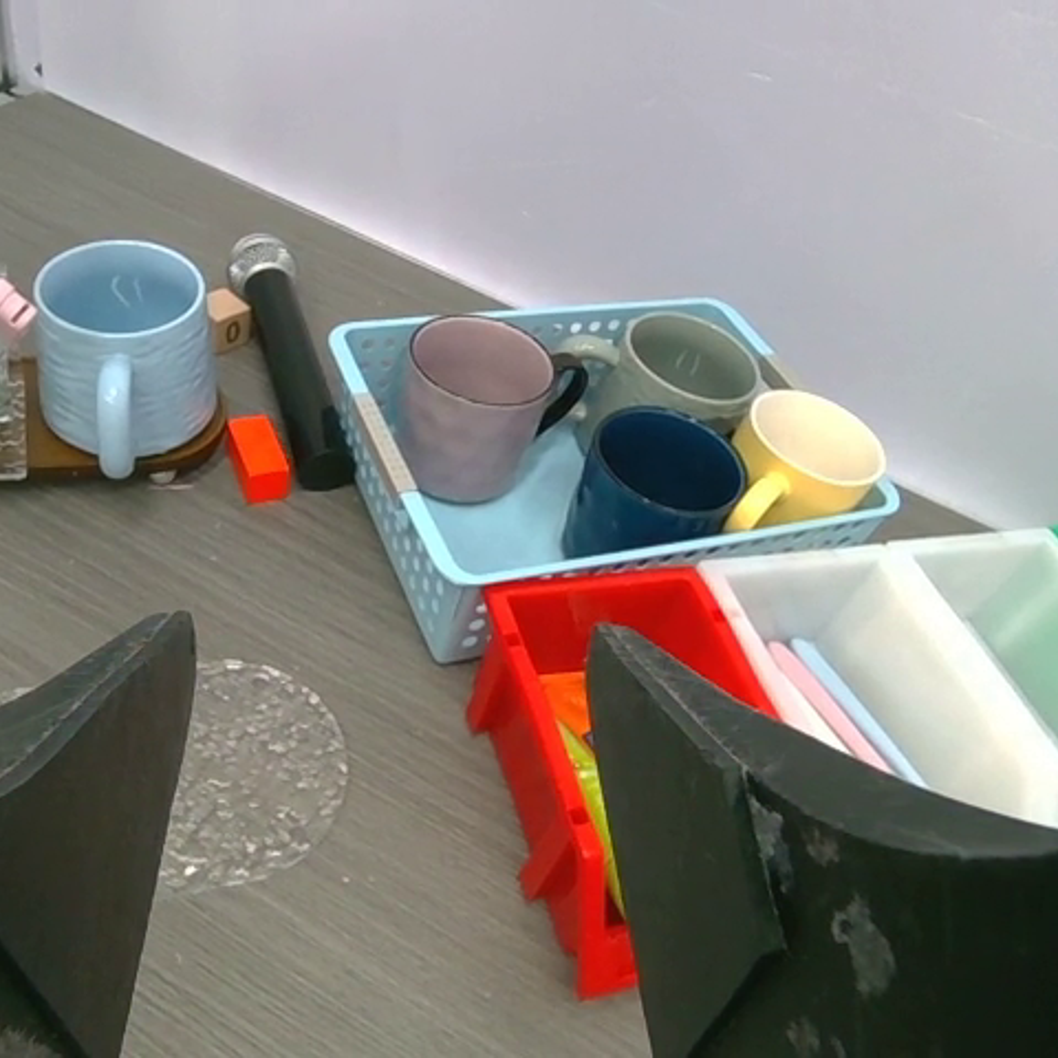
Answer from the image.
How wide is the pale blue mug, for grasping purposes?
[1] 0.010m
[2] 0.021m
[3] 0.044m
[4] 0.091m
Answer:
[4]
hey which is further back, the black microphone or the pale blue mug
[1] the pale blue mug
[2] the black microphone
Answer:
[2]
